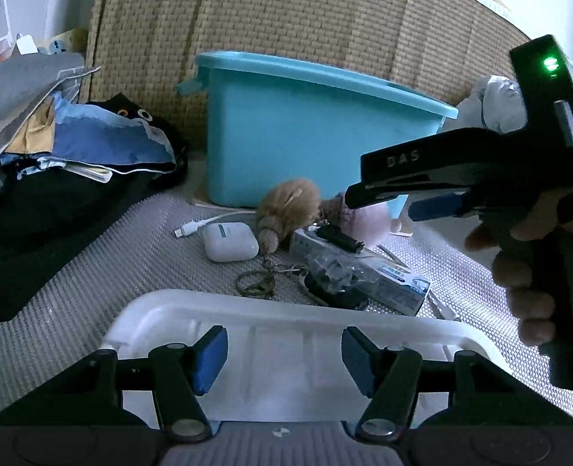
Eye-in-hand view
[request] Which one's nearer, pixel [382, 272] or pixel [224, 406]? Reply in plain English.
[reply] The closer one is pixel [224, 406].
[request] Where in the image do you see the white tray, and how far from the camera (in centimeters)?
[reply] [288, 315], 19.1 centimetres
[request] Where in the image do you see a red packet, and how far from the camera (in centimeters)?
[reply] I don't see a red packet.
